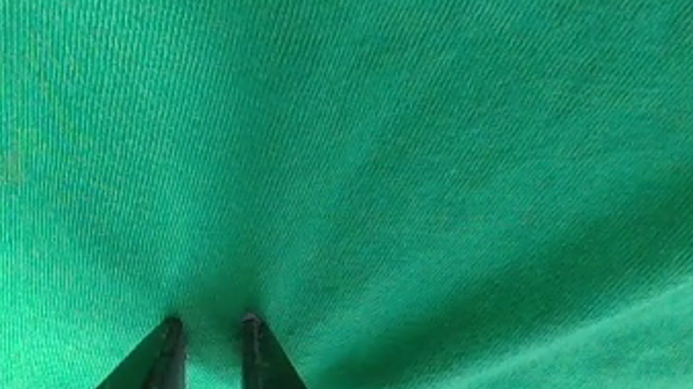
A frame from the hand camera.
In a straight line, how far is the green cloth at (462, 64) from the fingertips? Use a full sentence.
Right now, the green cloth is 70 millimetres from the gripper tips.
